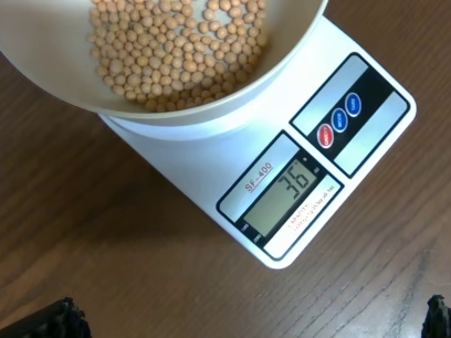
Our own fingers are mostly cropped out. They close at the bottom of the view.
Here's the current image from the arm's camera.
### Check whether the display lies right of the TCP.
A. Yes
B. No
A. Yes

### How far must you still advance to be level with the display?
A. 122.0 cm
B. 60.4 cm
C. 29.9 cm
D. 14.8 cm
D. 14.8 cm

### fingers to the white scale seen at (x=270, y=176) how far
A. 10.0 cm
B. 15.0 cm
C. 22.5 cm
B. 15.0 cm

### What lateral offset separates the red button from the gripper's fingertips?
A. 4.5 cm left
B. 4.5 cm right
B. 4.5 cm right

